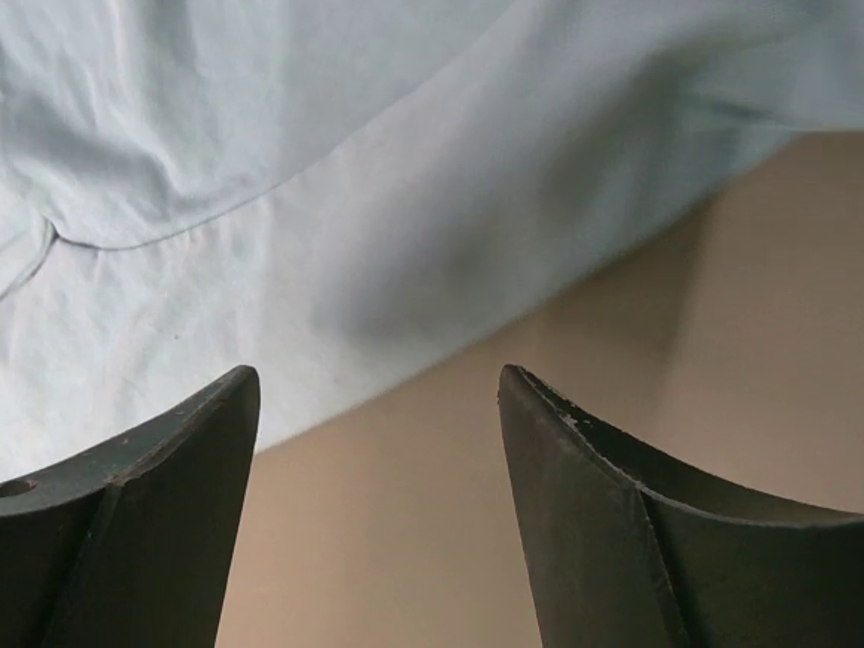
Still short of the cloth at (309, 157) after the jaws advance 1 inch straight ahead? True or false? true
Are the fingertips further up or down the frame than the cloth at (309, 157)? down
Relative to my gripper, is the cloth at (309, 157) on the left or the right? left
